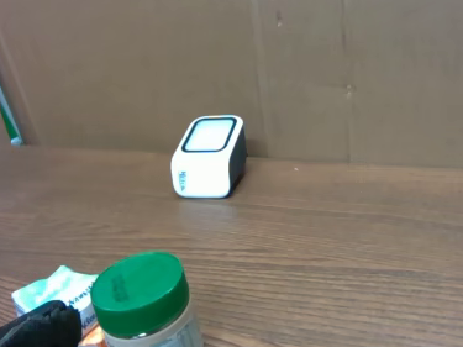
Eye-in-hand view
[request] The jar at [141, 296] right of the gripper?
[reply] no
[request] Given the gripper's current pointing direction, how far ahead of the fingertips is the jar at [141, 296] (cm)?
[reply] 13.8 centimetres
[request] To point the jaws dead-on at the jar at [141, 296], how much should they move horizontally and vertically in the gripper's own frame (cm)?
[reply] left: 9.7 centimetres; down: 11.5 centimetres
